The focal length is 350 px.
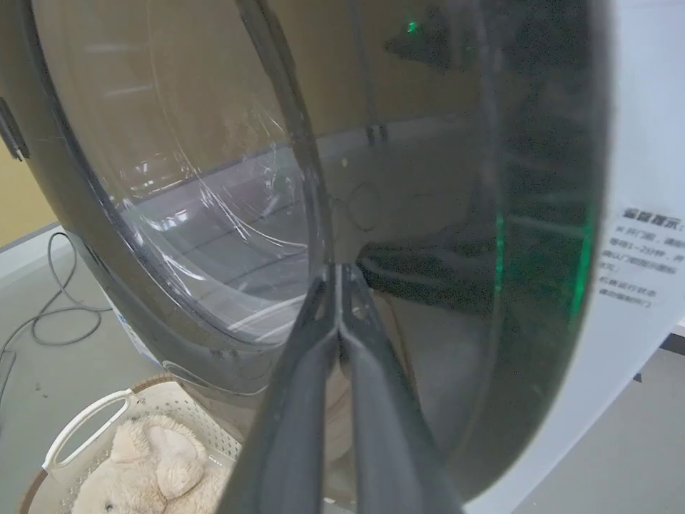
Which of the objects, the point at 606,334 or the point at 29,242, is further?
the point at 29,242

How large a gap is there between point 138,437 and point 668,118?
0.544 meters

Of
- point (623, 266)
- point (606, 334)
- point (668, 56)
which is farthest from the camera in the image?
point (606, 334)

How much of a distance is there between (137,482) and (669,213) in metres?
0.505

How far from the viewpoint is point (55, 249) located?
3.093 ft

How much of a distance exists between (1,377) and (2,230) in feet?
1.350

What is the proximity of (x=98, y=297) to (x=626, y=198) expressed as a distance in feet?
3.183

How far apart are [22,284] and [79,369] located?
389 mm

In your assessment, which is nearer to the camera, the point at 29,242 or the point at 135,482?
the point at 135,482

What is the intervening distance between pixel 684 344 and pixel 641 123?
2.603 ft

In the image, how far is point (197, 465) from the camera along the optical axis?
1.329 feet

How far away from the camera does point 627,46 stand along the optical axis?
0.115 metres

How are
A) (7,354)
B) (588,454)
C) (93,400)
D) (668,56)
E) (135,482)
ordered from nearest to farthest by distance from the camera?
(668,56), (135,482), (588,454), (93,400), (7,354)

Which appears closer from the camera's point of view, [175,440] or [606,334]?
[606,334]

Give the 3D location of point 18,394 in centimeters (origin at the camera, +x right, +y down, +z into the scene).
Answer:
(-59.6, 25.3, 59.7)

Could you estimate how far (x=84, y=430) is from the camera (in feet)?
1.296

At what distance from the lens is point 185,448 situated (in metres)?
0.430

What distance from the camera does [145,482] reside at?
37.4 centimetres

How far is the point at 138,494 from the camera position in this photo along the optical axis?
0.362m

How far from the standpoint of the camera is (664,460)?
0.518 metres

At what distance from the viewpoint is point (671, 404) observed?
23.15 inches

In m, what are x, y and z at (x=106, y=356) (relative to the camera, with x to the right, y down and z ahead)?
(-0.467, 0.197, 0.665)

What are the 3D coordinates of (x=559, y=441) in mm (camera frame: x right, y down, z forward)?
(144, 123, 231)
